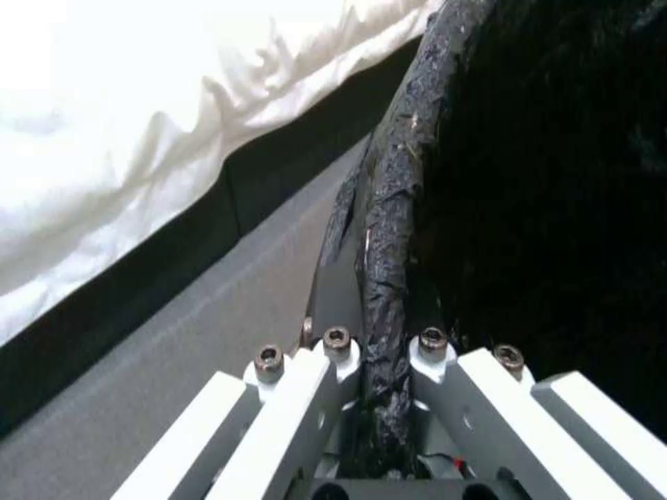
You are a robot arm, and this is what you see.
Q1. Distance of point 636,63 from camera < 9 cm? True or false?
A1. False.

